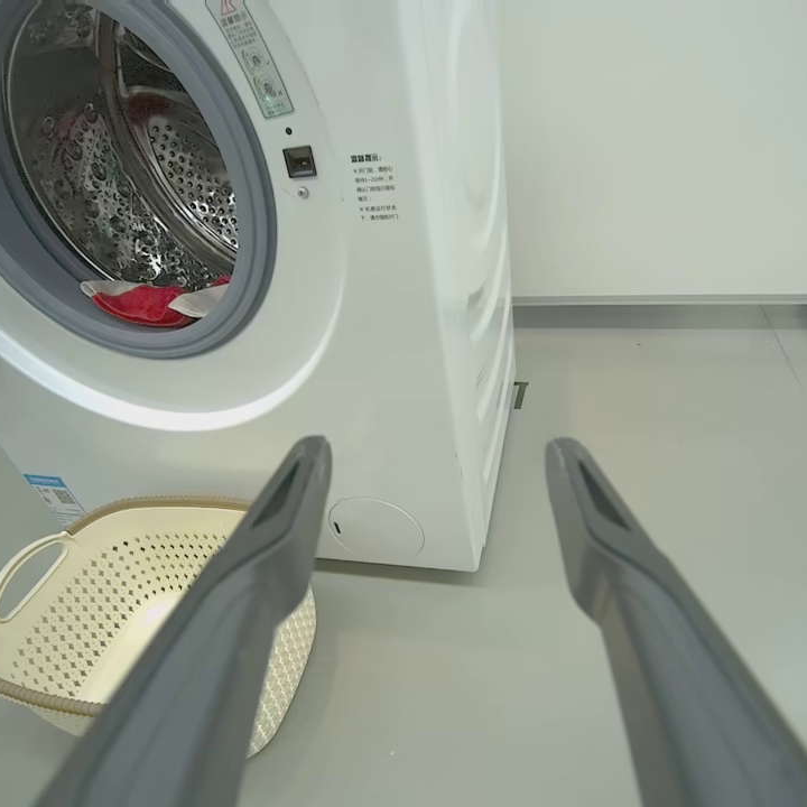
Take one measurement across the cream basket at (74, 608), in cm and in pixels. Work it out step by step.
Actual size ≈ 25.7 cm
Edges: (8, 698), (156, 498)
Size in pixels = sqrt((156 - 8)^2 + (698 - 498)^2) = 249 px
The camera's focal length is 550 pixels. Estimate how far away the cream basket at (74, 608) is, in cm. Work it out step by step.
Depth = focal length * actual size / size in pixels = 550 * 25.7 / 249 = 56.8 cm
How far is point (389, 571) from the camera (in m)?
0.722
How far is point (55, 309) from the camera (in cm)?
58.2
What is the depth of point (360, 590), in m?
0.705
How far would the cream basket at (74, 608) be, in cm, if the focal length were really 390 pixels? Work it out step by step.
Depth = focal length * actual size / size in pixels = 390 * 25.7 / 249 = 40.3 cm
